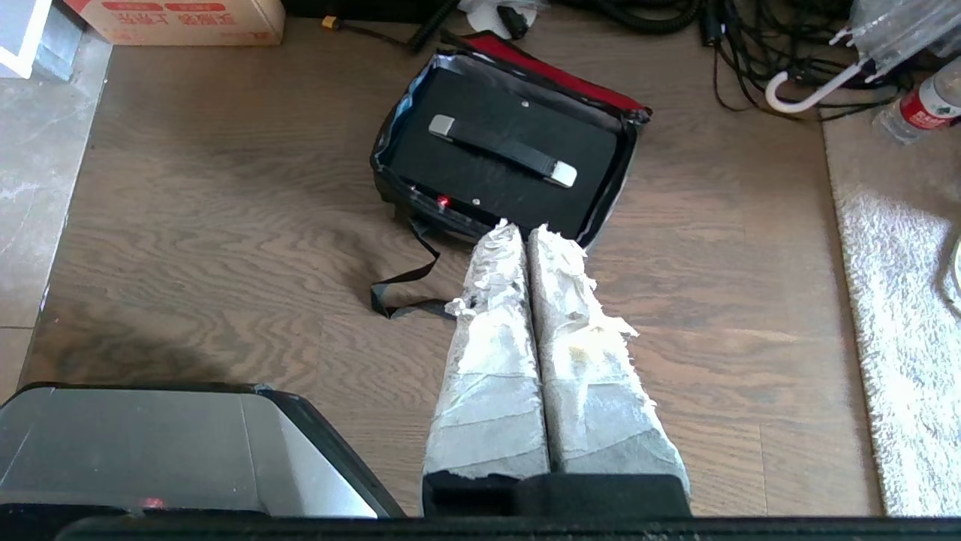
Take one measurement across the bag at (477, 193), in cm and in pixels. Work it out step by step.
Real span ≈ 28.8 cm
Opposite edges: (375, 144), (589, 246)
Span in pixels = √((589 − 375)² + (246 − 144)²) = 237 px
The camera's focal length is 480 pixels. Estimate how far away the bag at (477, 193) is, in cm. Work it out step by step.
Distance from the camera = focal length × real span ÷ span in pixels = 480 × 28.8 ÷ 237 = 58.3 cm
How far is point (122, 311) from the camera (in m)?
0.731
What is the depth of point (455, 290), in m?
0.719
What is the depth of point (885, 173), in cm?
73.1
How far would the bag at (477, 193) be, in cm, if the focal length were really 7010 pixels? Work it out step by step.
Distance from the camera = focal length × real span ÷ span in pixels = 7010 × 28.8 ÷ 237 = 851.8 cm
